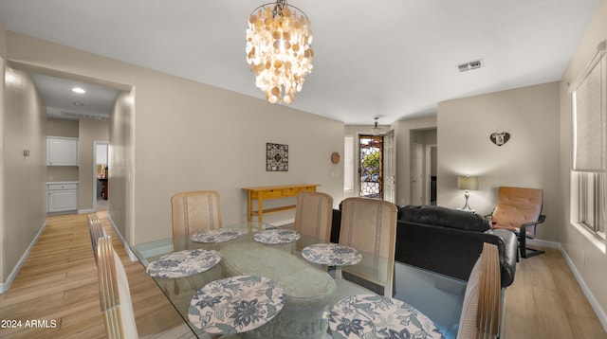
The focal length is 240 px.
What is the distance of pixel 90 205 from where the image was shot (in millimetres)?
6195

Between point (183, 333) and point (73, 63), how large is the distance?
2.96 meters

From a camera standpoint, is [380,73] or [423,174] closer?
[380,73]

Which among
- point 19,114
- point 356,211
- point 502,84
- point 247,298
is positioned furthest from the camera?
point 502,84

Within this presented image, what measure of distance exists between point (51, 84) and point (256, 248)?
14.3ft

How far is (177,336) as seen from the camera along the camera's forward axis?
5.66 feet

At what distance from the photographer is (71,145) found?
6070mm

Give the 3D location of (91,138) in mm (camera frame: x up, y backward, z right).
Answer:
(803, -6211, -5519)

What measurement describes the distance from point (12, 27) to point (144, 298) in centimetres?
279

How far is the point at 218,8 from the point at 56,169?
692cm

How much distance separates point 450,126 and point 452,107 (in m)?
0.35

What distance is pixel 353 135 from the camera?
23.0 ft

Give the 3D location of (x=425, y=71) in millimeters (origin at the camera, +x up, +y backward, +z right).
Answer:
(1295, -3146, 1608)

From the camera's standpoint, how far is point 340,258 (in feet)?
4.99

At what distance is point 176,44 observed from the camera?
247 centimetres

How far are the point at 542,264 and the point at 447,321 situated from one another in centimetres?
294

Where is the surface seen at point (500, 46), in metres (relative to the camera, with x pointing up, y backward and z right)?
(1.30, -2.52, 2.08)

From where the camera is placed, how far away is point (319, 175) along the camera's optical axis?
18.7ft

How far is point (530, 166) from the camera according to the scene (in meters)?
3.76

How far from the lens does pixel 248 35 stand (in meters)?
1.58

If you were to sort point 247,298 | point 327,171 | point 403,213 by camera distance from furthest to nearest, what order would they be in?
point 327,171 > point 403,213 > point 247,298

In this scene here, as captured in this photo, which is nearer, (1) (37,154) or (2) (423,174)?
(1) (37,154)

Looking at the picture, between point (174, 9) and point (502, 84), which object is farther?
point (502, 84)
